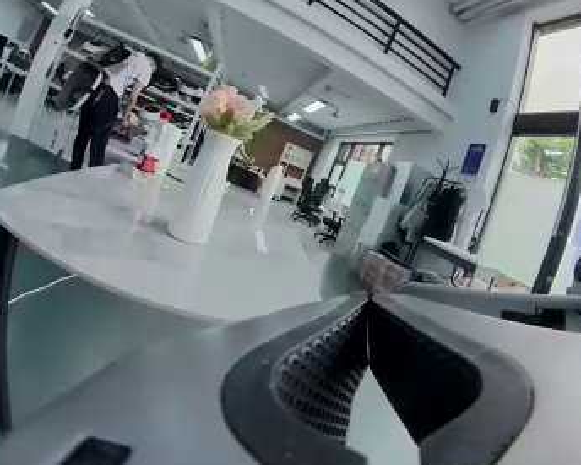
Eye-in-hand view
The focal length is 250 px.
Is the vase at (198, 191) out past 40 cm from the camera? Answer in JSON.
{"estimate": true}
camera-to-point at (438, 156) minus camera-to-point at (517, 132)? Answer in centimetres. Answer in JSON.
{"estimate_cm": 107}
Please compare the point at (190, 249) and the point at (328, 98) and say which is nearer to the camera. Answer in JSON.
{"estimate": "point at (190, 249)"}
